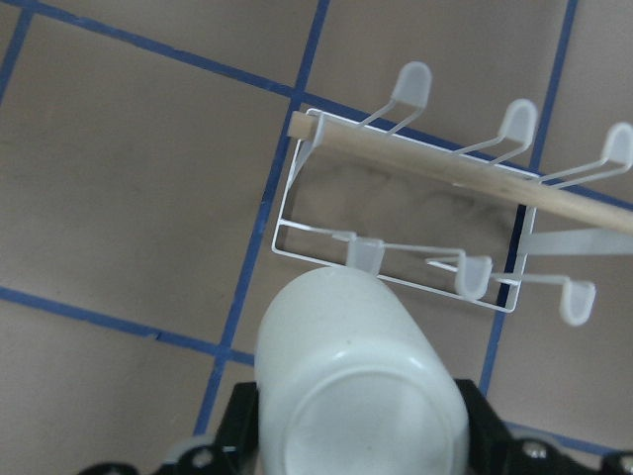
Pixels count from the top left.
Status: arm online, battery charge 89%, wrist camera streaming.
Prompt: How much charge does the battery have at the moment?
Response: 89% charge

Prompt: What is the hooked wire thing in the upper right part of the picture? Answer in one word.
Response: Rack

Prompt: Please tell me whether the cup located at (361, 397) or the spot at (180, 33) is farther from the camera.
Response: the spot at (180, 33)

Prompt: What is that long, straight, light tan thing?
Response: It is a wooden rod.

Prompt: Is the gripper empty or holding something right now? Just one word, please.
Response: Holding

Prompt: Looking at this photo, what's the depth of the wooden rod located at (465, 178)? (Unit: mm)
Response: around 249 millimeters

